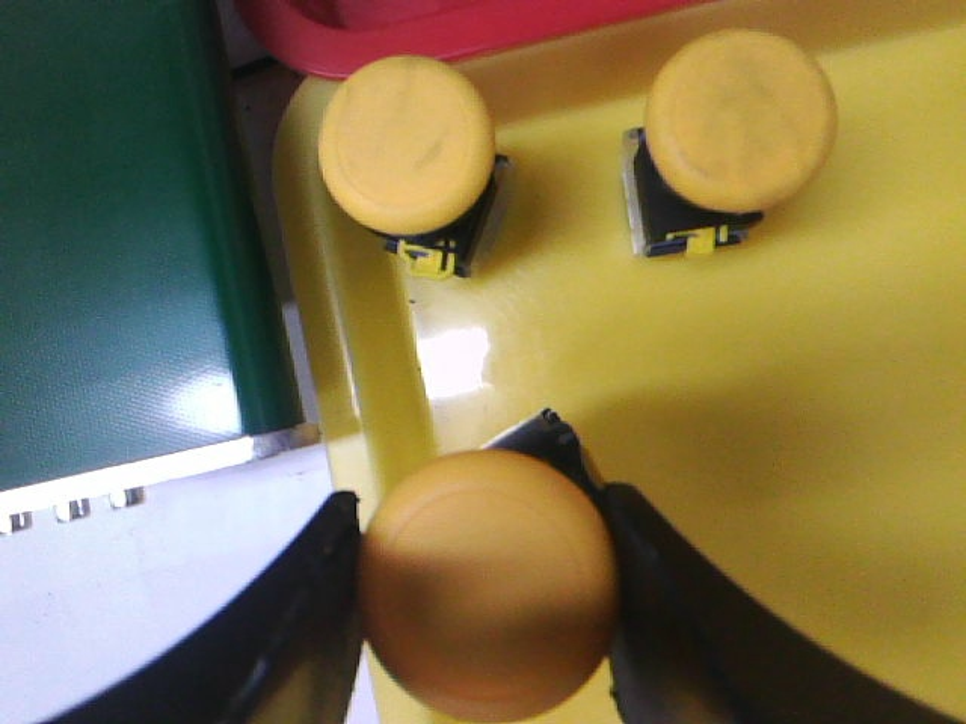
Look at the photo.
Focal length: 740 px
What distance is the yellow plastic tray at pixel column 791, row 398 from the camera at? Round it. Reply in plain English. 22cm from the camera.
